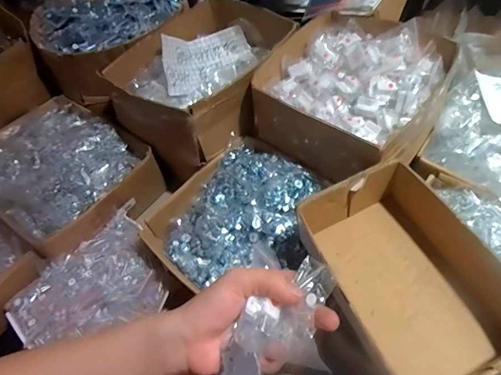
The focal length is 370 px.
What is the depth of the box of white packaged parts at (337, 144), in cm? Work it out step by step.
Edge pixels: (251, 82), (450, 81)
Physical size ≈ 36.6 cm
Apparent size = √((450 - 251)² + (82 - 81)²) = 199 px
Distance from the camera = focal length × physical size / apparent size = 370 × 36.6 / 199 = 68.1 cm
